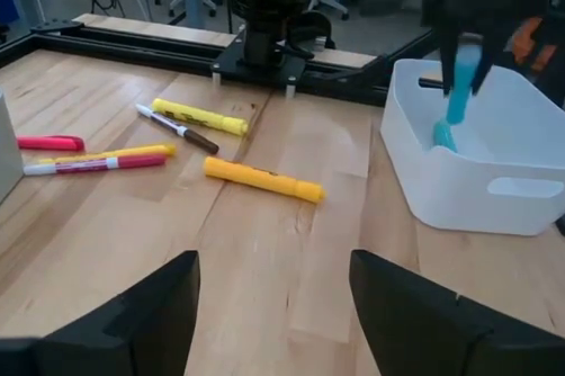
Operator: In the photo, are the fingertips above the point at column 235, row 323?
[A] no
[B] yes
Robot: B
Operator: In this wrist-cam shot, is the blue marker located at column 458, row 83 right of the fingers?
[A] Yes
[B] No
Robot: A
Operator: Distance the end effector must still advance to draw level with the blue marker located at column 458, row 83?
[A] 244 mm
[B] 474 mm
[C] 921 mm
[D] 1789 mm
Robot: A
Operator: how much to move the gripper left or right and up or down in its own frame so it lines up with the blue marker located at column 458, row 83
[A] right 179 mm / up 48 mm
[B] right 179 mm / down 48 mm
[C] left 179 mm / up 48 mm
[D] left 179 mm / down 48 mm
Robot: A
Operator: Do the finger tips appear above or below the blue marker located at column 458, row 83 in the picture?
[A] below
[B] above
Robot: A
